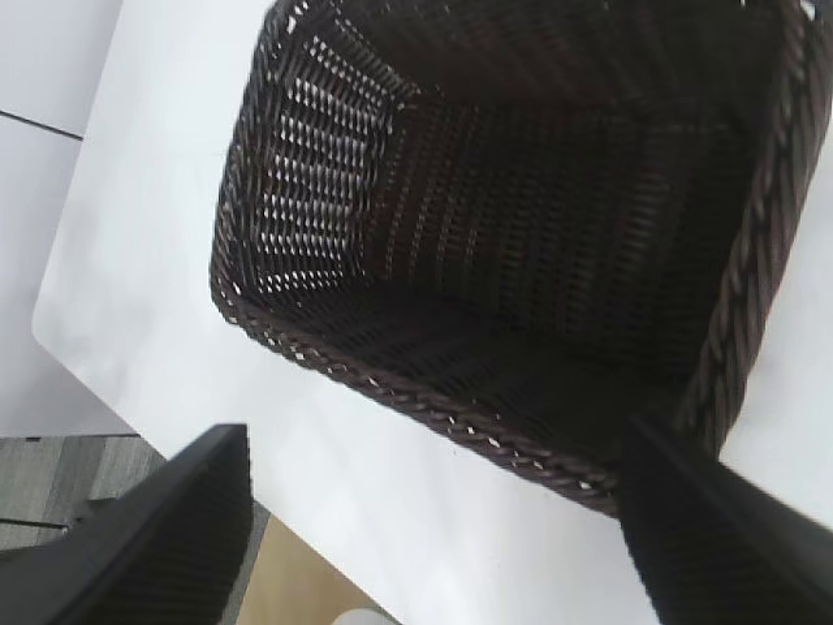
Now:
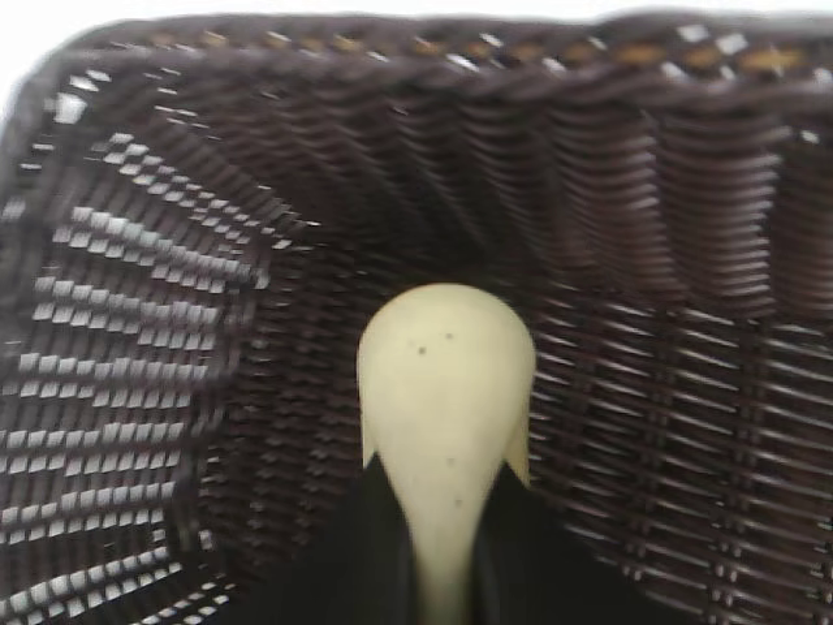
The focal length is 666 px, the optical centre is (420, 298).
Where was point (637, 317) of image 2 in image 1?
[592, 133]
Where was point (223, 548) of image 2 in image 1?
[368, 275]
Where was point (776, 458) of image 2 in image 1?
[654, 200]
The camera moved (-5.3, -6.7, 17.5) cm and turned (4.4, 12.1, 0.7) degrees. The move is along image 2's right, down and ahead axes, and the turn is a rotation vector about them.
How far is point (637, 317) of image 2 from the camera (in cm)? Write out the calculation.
In image 1: (592, 133)
Lens distortion: small
Without the rotation = (592, 133) rotated by (-4.4, -12.1, -0.7) degrees = (445, 190)
Disparity in x = 445 - 637 = -192 px
Pixels from centre = 445 - 420 = 25 px
Depth = (focal length · move right - pixels from centre · move ahead) / disparity = (666 · (-5.3) - 25 · 17.5) / (-192) = (-3529.8 - 437.5) / (-192) = -3967.3 / (-192) = 20.7 cm
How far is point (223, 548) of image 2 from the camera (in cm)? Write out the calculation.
In image 1: (368, 275)
Lens distortion: small
Without the rotation = (368, 275) rotated by (-4.4, -12.1, -0.7) degrees = (222, 328)
Disparity in y = 328 - 548 = -220 px
Pixels from centre = 328 - 298 = 30 px
Depth = (focal length · move down - pixels from centre · move ahead) / disparity = (666 · (-6.7) - 30 · 17.5) / (-220) = (-4462.2 - 525) / (-220) = -4987.2 / (-220) = 22.7 cm
